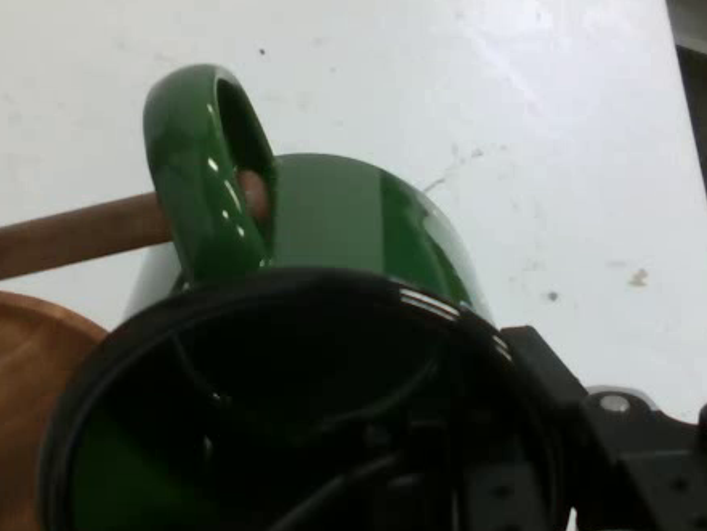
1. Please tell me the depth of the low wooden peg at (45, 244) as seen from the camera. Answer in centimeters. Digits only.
20
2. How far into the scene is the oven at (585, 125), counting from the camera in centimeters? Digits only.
Not visible
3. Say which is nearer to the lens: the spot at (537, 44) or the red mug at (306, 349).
Red mug not visible
